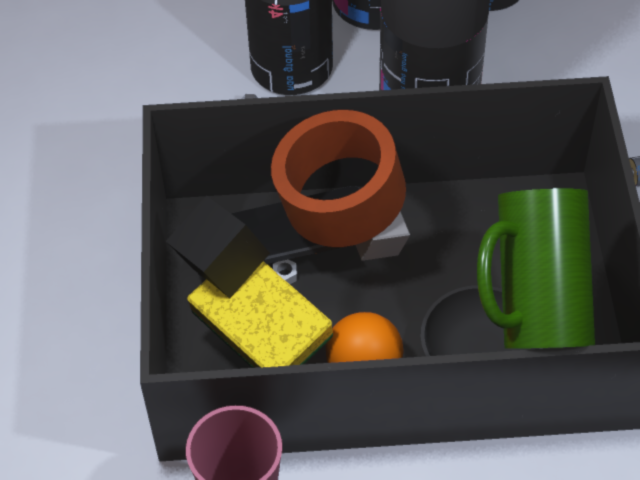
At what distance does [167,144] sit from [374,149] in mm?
179

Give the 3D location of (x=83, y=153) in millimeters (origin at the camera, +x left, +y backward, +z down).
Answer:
(212, -1292, -78)

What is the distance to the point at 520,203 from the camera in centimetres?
102.6

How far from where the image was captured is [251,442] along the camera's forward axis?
104.7 cm

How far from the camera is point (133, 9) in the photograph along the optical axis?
1.40m

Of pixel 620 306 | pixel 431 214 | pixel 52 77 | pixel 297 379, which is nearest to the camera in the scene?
pixel 297 379

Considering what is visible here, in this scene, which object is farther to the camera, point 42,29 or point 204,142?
point 42,29

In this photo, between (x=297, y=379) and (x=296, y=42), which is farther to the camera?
(x=296, y=42)

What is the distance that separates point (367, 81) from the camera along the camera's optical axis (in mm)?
1336

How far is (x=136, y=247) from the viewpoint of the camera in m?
1.23

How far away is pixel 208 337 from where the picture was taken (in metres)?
1.17

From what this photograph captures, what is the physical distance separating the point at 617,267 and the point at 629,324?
53 mm

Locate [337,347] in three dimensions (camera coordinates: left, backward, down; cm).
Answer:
(-1.3, -110.5, 8.3)

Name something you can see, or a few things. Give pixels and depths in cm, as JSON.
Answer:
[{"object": "mug", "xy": [540, 269], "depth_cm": 101.7}, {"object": "nut", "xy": [286, 266], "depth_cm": 120.6}]

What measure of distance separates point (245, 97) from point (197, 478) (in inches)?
17.04

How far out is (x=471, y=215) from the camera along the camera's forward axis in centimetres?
123.9

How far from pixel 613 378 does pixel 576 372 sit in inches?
1.23

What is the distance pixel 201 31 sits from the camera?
1378mm
